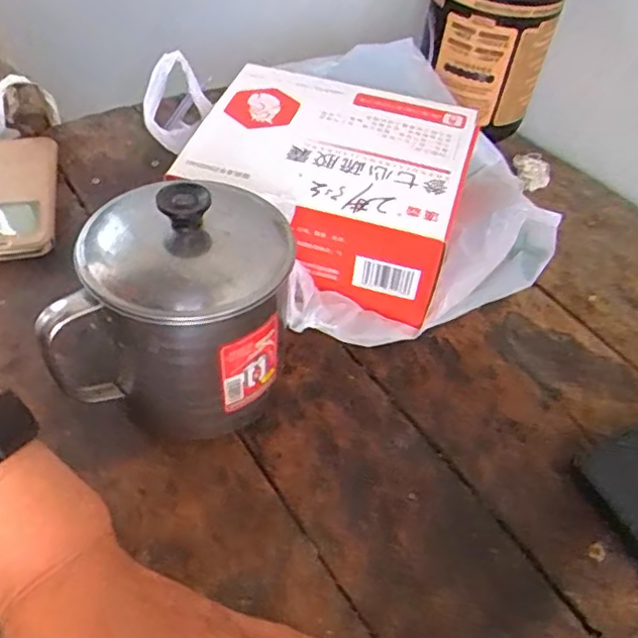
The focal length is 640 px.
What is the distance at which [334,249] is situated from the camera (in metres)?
0.402

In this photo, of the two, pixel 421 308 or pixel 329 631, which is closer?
pixel 329 631

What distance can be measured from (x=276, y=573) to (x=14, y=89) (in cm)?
44.5

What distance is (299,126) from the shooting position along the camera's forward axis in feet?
1.409

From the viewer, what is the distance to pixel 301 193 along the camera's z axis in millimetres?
394

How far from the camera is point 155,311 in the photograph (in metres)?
0.291

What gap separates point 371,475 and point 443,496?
0.041 metres

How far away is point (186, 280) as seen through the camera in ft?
1.000

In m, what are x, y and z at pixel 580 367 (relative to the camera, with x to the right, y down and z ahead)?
(0.172, 0.032, 0.421)

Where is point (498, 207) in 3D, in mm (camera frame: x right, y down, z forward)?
(122, -76, 436)

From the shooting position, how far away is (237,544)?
33.1cm

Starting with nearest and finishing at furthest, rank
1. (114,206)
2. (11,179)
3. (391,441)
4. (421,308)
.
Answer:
1. (114,206)
2. (391,441)
3. (421,308)
4. (11,179)

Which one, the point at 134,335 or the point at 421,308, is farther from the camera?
the point at 421,308

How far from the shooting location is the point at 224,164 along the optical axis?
40.7cm

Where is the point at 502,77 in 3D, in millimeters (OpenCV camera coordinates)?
(144, -190, 504)

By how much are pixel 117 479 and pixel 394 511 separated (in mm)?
151

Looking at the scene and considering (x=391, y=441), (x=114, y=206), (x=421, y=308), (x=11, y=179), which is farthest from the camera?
(x=11, y=179)

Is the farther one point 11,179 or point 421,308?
point 11,179

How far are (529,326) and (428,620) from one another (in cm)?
21.2

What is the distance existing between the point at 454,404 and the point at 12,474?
25.1 centimetres

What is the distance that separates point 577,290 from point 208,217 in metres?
0.284

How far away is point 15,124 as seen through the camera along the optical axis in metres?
0.560

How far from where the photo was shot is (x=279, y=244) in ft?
1.060
